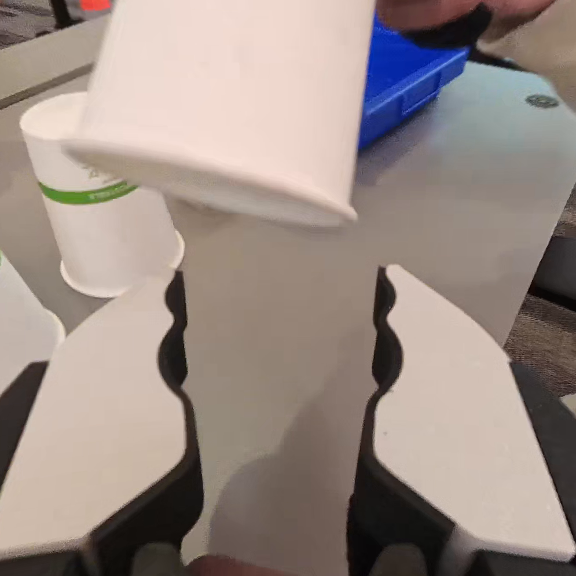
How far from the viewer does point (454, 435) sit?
0.07 meters

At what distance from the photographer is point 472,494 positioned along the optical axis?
6.6 centimetres

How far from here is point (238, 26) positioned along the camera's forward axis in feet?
0.34

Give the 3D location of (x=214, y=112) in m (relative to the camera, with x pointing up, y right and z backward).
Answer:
(0.036, -0.015, -0.099)

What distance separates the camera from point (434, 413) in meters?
0.08

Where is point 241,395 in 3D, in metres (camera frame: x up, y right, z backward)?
(-0.062, -0.027, -0.264)

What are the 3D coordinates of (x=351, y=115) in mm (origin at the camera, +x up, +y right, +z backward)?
(43, 16, -118)

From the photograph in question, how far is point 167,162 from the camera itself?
0.10 m

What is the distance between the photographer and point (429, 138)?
47.9 cm

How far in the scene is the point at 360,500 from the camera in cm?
7.6

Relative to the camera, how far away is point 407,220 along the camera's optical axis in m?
0.38

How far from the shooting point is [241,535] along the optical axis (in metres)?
0.21
